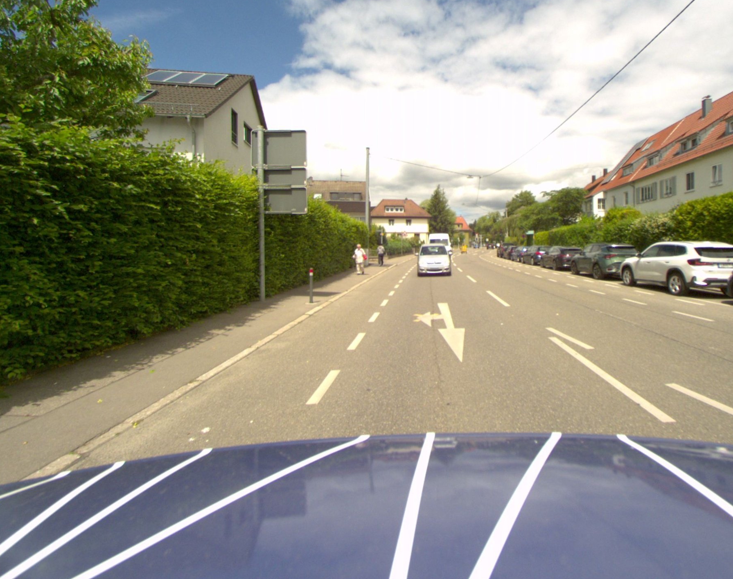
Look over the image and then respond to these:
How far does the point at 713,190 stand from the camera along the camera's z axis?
846 inches

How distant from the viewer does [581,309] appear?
8.49 m

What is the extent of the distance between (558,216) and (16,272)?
42106 millimetres

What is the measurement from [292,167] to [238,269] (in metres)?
3.05

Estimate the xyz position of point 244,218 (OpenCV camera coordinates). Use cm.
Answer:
(-273, -170, 927)

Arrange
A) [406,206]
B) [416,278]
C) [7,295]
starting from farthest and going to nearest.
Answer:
[406,206] → [416,278] → [7,295]

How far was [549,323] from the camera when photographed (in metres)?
7.28

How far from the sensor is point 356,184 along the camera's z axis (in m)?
50.6

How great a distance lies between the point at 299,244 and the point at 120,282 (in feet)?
24.7

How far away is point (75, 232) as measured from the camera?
523 cm

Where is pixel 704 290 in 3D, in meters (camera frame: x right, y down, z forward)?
(9.23, 0.09, 8.76)

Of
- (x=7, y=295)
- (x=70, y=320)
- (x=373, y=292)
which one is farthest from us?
(x=373, y=292)

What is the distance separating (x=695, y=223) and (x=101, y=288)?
1904 cm

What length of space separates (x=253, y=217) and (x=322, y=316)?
10.1ft

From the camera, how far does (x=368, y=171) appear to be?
94.0 feet

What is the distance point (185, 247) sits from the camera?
732 cm

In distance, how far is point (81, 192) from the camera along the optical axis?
5.10 meters

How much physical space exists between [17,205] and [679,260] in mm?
13559

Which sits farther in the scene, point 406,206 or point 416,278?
point 406,206

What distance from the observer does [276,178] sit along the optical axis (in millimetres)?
10327

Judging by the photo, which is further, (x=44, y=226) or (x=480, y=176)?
(x=480, y=176)

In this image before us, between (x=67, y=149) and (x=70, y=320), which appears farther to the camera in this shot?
(x=70, y=320)

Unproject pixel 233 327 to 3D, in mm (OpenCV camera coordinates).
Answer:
(-2569, 729, 8311)
